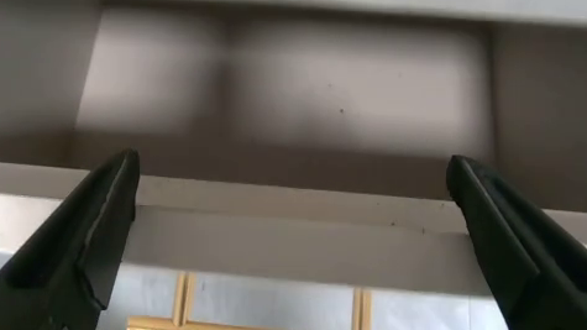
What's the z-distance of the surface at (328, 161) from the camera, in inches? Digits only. 11.4
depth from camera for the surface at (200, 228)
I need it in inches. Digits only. 5.3
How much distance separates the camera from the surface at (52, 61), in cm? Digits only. 25.0
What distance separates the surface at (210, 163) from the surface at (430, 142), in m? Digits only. 0.159
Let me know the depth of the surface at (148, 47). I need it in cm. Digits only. 30.1
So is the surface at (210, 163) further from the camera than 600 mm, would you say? no
